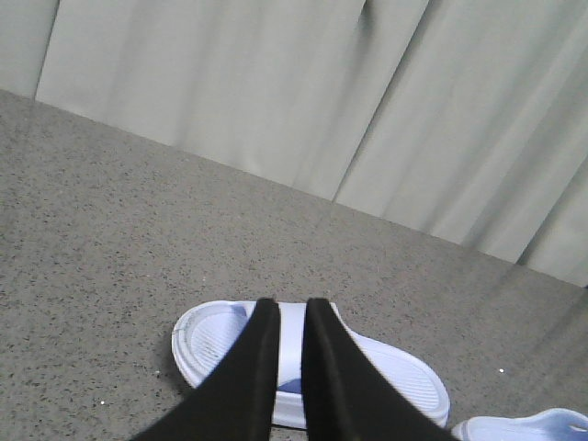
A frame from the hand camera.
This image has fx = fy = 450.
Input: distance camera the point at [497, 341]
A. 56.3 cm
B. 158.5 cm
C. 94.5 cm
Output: A
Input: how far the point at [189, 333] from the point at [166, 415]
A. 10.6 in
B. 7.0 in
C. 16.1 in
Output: A
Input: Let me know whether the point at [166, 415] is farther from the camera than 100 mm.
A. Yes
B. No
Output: B
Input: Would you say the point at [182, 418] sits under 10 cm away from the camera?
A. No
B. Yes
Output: B
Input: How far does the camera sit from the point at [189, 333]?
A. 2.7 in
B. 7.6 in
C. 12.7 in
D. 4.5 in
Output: C
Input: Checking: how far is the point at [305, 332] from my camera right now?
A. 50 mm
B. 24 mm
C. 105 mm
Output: C
